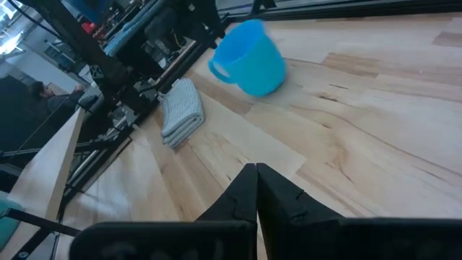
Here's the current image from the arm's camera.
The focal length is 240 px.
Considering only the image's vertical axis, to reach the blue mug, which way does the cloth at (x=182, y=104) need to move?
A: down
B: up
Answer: B: up
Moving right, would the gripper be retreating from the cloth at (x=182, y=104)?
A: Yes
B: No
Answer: A: Yes
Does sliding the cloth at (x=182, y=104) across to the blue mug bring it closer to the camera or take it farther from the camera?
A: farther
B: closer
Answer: B: closer
